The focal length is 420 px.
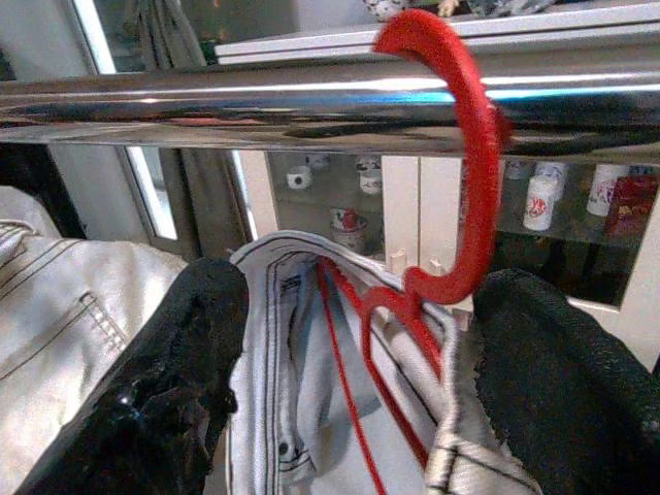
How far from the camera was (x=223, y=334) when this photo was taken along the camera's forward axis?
0.267ft

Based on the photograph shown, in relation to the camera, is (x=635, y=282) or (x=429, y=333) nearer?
(x=429, y=333)

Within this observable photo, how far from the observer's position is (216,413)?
0.240 ft

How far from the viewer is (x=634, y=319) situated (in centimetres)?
57.5

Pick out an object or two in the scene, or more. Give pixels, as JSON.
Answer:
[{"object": "red hanger", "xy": [480, 206]}, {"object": "steel rail", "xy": [207, 102]}]

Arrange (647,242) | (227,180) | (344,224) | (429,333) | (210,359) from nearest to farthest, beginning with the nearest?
(210,359) < (429,333) < (647,242) < (344,224) < (227,180)

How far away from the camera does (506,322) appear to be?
8.4cm

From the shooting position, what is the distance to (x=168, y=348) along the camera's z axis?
0.064 metres

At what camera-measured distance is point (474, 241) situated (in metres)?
0.066

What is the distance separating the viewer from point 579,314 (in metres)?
0.073

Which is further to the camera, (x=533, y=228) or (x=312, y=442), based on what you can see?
(x=533, y=228)

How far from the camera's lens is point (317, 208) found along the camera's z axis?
0.857 m

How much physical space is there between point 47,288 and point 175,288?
0.249 m

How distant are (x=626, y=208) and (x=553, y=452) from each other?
0.630m

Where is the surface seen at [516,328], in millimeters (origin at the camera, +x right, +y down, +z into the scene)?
(37, 16, 81)

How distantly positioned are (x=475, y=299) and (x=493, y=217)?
0.034 m

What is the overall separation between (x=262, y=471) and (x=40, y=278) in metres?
0.194

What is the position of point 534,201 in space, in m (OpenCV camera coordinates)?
(0.312, -0.067, 0.626)
